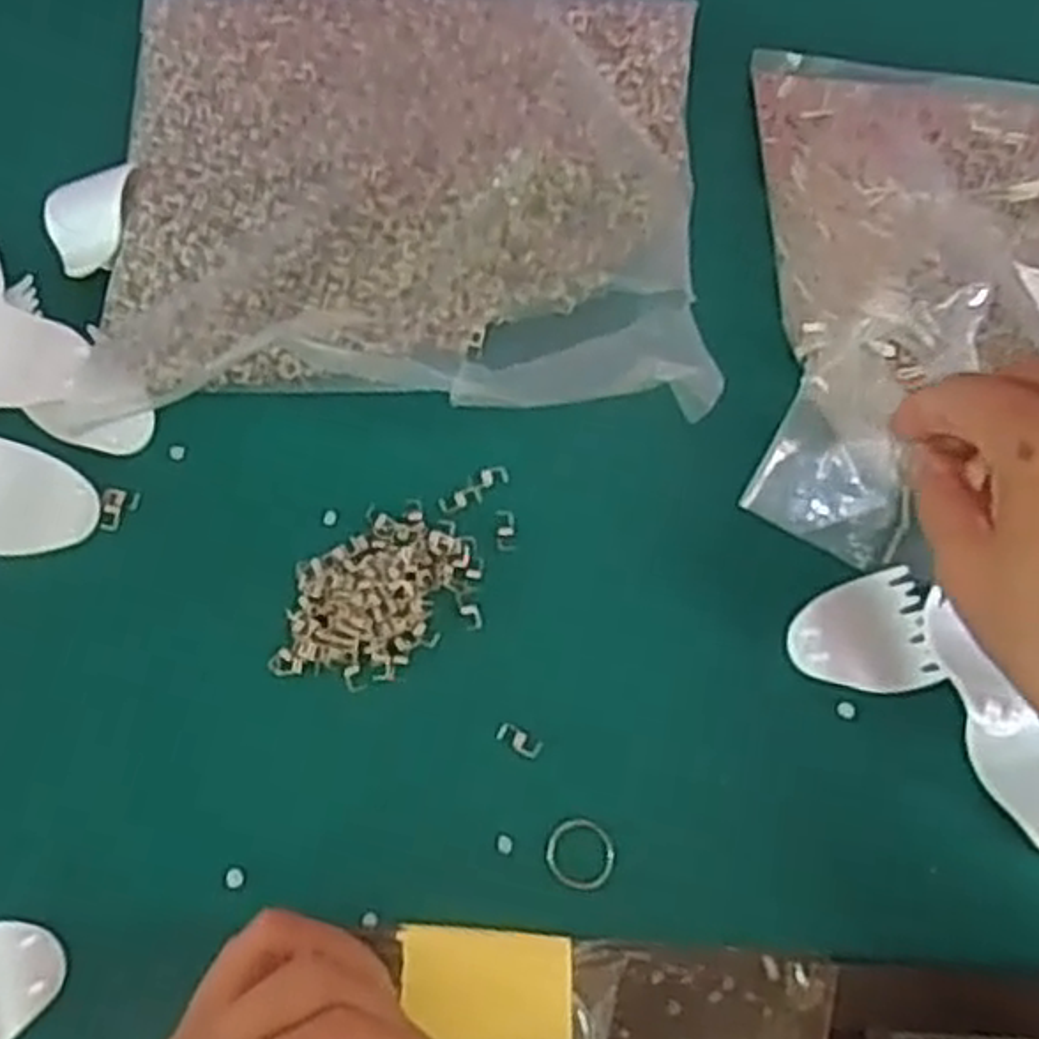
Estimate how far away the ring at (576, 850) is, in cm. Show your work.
Opposite edges: (580, 817), (581, 893)
True size ≈ 2.4 cm
Size in pixels = √((581 - 580)² + (893 - 817)²) = 76 px
Focal length ≈ 1160 px
Depth = focal length · true size / size in pixels = 1160 · 2.4 / 76 = 36.6 cm
